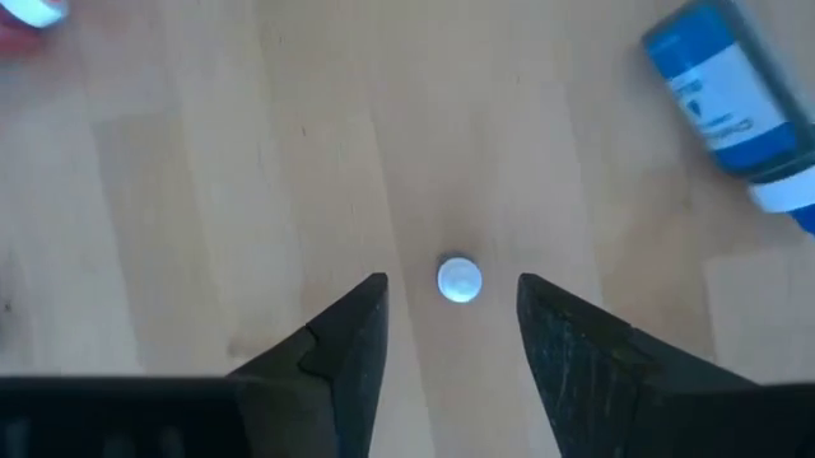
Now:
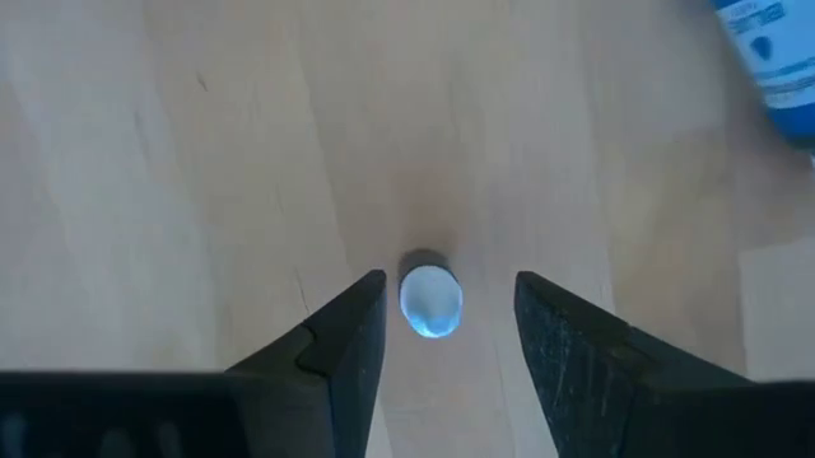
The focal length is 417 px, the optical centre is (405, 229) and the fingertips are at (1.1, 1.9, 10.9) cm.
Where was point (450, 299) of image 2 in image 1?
[472, 276]
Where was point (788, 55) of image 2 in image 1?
[712, 112]
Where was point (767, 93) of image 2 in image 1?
[706, 139]
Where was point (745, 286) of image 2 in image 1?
[708, 286]
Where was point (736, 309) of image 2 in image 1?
[702, 304]
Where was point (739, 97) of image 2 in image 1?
[689, 144]
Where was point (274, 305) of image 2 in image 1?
[342, 287]
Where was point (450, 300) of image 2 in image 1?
[472, 277]
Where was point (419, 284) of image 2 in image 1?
[451, 266]
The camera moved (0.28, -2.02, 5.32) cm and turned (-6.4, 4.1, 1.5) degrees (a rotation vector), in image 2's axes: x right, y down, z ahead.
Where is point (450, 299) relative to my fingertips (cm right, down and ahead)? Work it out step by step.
Same point in image 1: (472, 276)
Lens distortion: small
Corrected for the turn = (472, 276) rotated by (6.4, -4.1, -1.5) degrees = (442, 228)
Shift in y = 228 − 299 = -71 px
Pixels from centre = 228 − 229 = -1 px
Depth = (focal length × move down − pixels from centre × move ahead) ÷ shift = (417 × (-2.02) − (-1) × 5.32) ÷ (-71) = (-842.34 − (-5.32)) ÷ (-71) = -837.02 ÷ (-71) = 11.8 cm
Right of the camera = (x − centre x) × depth ÷ focal length = (450 − 405) × 11.8 ÷ 417 = 1.3 cm
Down from the camera = (y − centre y) × depth ÷ focal length = (299 − 229) × 11.8 ÷ 417 = 2.0 cm
Offset = (right, down, depth) − fingertips = (1.3, 2.0, 11.8) − (1.1, 1.9, 10.9) = (0.2, 0.1, 0.9) cm
Between the fingers? maybe
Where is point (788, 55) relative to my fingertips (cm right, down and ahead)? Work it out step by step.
Same point in image 1: (712, 112)
Lens distortion: small
Corrected for the turn = (712, 112) rotated by (6.4, -4.1, -1.5) degrees = (675, 59)
Shift in x = 675 − 788 = -113 px
Pixels from centre = 675 − 405 = 270 px
Depth = (focal length × move right − pixels from centre × move ahead) ÷ shift = (417 × 0.28 − 270 × 5.32) ÷ (-113) = (116.76 − 1436.4) ÷ (-113) = -1319.64 ÷ (-113) = 11.7 cm
Right of the camera ≈ 10.9 cm
Down from the camera ≈ -5.0 cm
Offset = (right, down, depth) − fingertips = (10.9, -5.0, 11.7) − (1.1, 1.9, 10.9) = (9.8, -6.9, 0.8) cm
Between the fingers? no
